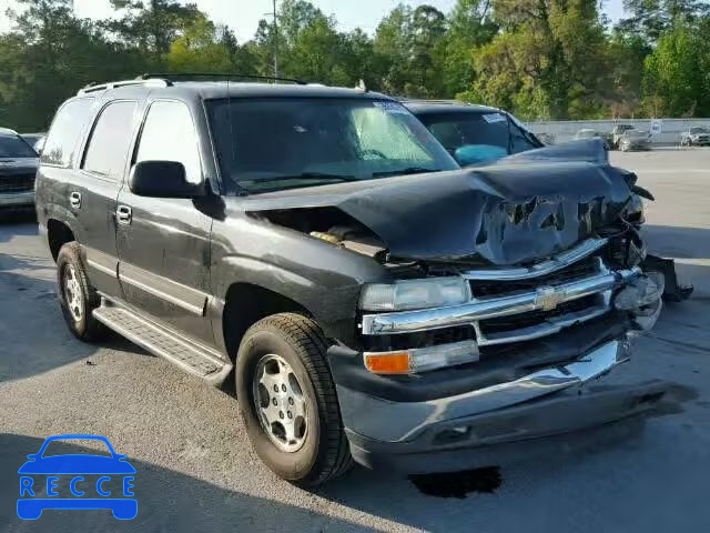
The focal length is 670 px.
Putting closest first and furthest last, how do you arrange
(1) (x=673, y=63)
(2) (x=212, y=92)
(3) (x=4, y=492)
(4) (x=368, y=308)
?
(4) (x=368, y=308) < (3) (x=4, y=492) < (2) (x=212, y=92) < (1) (x=673, y=63)

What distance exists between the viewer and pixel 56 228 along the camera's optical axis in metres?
6.04

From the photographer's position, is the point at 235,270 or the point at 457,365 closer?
the point at 457,365

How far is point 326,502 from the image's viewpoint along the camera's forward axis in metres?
3.26

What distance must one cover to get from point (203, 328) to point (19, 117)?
60.6 m

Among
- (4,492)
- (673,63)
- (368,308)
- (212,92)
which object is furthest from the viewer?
(673,63)

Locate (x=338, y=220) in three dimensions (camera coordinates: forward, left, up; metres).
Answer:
(3.19, 0.08, 0.22)

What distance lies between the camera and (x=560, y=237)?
10.5ft

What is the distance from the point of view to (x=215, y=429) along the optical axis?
407cm

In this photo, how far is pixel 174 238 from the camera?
399cm

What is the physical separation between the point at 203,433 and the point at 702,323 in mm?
4268

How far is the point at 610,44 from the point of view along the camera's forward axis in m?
61.6

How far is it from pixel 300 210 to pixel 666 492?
2218 millimetres

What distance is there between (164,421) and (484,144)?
576 centimetres

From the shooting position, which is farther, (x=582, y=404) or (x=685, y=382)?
(x=685, y=382)

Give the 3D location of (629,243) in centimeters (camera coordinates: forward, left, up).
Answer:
(371, -151, 13)

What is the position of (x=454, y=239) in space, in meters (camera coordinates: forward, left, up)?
(2.83, -0.42, 0.11)

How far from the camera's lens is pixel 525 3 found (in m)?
58.6

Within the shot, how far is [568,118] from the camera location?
61625 millimetres

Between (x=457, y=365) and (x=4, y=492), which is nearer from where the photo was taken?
(x=457, y=365)

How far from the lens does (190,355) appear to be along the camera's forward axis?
13.2 feet

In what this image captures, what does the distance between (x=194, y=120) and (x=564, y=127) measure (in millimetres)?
48469

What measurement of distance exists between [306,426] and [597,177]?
193cm
